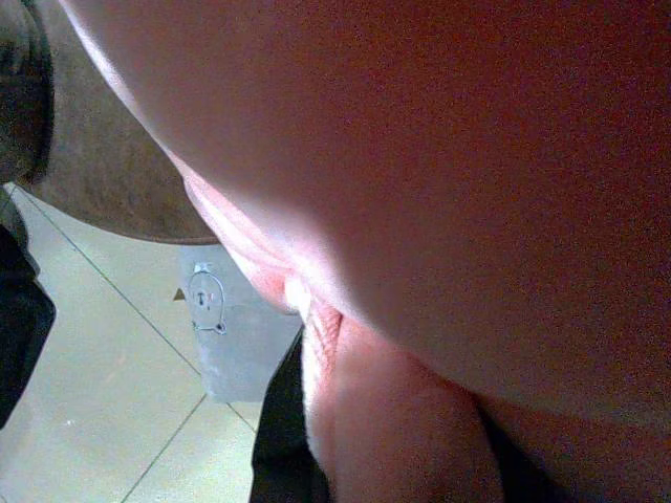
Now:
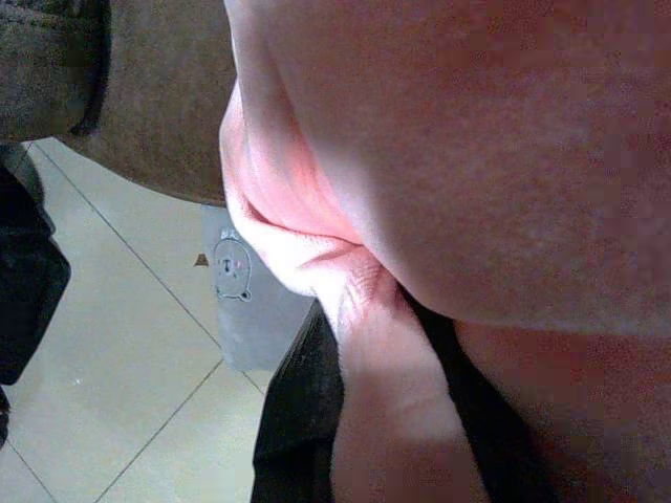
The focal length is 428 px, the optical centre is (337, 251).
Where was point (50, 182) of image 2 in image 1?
[33, 224]
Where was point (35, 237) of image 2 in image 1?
[19, 279]
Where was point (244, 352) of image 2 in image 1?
[224, 383]
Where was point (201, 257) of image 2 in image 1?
[179, 291]
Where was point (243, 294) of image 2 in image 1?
[218, 326]
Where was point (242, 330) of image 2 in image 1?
[220, 361]
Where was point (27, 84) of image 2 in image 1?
out of view
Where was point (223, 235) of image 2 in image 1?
[196, 269]
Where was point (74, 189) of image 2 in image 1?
[58, 230]
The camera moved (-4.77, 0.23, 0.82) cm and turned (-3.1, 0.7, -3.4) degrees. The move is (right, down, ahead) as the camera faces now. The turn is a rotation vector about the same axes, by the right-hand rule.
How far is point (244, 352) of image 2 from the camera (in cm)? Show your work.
In image 1: (224, 383)
Lens distortion: small
Without the rotation = (224, 383) rotated by (3.1, -0.7, 3.4) degrees = (213, 351)
Parallax in x = 213 - 244 = -31 px
Pixels from centre = 213 - 337 = -124 px
Depth = (focal length · move right - pixels from centre · move ahead) / parallax = (428 · (-4.77) - (-124) · 0.82) / (-31) = (-2041.56 - (-101.68)) / (-31) = -1939.88 / (-31) = 62.6 cm
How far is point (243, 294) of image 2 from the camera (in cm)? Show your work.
In image 1: (218, 326)
Lens distortion: small
Without the rotation = (218, 326) rotated by (3.1, -0.7, 3.4) degrees = (210, 295)
Parallax in x = 210 - 243 = -33 px
Pixels from centre = 210 - 337 = -127 px
Depth = (focal length · move right - pixels from centre · move ahead) / parallax = (428 · (-4.77) - (-127) · 0.82) / (-33) = (-2041.56 - (-104.14)) / (-33) = -1937.42 / (-33) = 58.7 cm
